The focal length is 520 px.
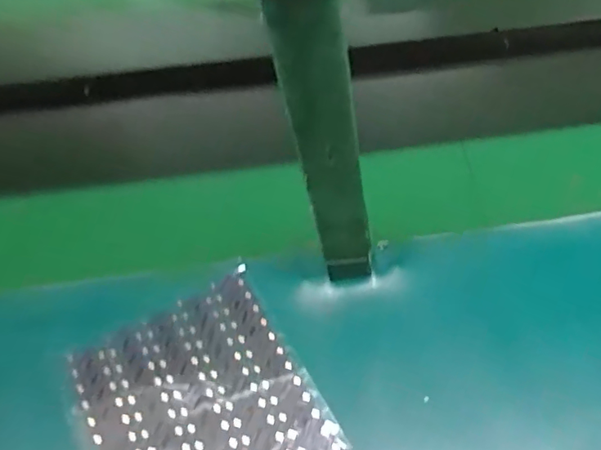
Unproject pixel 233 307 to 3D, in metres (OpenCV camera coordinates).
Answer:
(-0.055, 0.077, 0.487)

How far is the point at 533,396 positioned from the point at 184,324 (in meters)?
0.306

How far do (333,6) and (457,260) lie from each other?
28.6 centimetres

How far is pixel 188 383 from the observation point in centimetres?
44.9

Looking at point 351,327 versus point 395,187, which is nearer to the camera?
point 351,327

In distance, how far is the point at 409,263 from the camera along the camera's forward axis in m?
0.489

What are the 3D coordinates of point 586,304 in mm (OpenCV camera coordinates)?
(262, 73, 430)

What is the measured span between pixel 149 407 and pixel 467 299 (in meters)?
0.282

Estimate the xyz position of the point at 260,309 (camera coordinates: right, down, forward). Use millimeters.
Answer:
(-31, 78, 483)

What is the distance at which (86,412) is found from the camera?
445mm

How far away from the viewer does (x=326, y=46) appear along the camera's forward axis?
0.299 metres

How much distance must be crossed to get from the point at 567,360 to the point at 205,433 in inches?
11.88

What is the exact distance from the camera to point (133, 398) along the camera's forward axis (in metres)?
0.448

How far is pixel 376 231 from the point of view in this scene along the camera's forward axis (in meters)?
0.512

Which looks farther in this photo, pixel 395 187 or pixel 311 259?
pixel 395 187

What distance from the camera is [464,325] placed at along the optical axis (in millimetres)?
436

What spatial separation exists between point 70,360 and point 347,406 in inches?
9.23

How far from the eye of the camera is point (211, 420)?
16.82 inches

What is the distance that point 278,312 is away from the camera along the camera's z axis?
1.567 ft

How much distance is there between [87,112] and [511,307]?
0.557m
